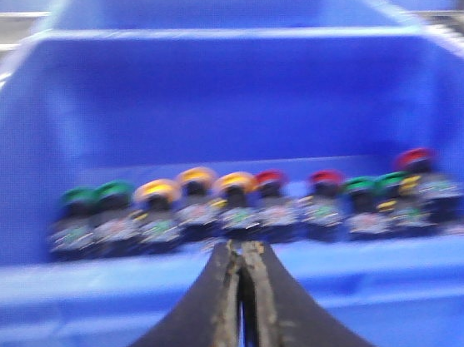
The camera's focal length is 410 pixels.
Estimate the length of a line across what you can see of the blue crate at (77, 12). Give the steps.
Physical size ~ 42.6 cm
Edges: (52, 12), (396, 12)
Size in pixels = 396 - 52 = 344 px
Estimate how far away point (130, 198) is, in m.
0.408
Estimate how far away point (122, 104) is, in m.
0.443
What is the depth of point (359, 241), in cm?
39.2
